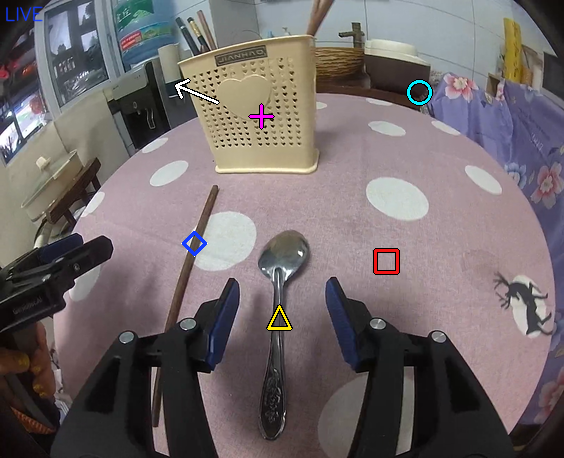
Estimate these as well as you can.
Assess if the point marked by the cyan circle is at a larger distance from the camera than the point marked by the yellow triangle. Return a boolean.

true

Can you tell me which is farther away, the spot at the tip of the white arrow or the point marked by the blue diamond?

spot at the tip of the white arrow

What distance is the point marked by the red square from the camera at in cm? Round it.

16

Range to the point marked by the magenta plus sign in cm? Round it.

20

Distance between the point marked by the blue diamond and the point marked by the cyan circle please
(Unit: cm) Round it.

77

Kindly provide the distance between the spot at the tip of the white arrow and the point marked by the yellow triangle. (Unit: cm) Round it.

90

